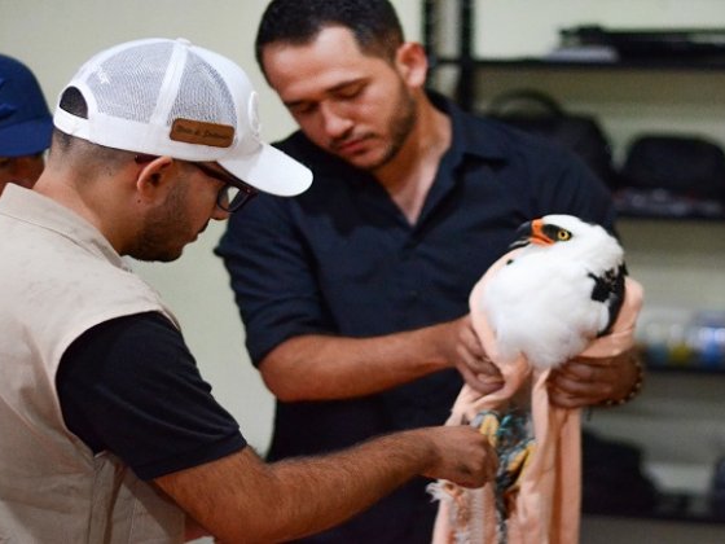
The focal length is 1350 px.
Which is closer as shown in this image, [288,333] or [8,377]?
[8,377]

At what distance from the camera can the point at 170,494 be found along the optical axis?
1.28 m

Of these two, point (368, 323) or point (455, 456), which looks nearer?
point (455, 456)

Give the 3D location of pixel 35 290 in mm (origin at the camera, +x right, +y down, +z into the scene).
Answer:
(-298, 17, 1233)

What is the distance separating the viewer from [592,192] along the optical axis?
6.50 feet

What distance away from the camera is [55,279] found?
124 cm

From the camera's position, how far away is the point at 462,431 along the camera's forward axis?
162cm

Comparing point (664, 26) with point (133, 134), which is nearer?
point (133, 134)

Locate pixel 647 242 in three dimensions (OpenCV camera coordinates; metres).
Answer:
(0.84, -0.09, 3.97)

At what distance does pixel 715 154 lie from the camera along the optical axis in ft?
12.1

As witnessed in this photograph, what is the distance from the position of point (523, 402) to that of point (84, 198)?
2.27 feet

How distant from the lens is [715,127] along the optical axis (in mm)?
3893

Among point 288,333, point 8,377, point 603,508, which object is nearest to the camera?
point 8,377

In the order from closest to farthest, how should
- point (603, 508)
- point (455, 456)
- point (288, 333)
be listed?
point (455, 456), point (288, 333), point (603, 508)

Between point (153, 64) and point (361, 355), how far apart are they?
600mm

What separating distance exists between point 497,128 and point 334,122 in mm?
287

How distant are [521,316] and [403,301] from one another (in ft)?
1.17

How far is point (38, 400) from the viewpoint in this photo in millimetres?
1239

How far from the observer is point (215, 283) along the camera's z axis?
192 centimetres

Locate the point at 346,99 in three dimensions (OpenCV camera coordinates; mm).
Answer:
(-23, -246, 1921)

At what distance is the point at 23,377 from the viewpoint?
48.3 inches

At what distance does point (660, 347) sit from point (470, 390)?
2.15 m

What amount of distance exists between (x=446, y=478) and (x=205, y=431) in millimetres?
413
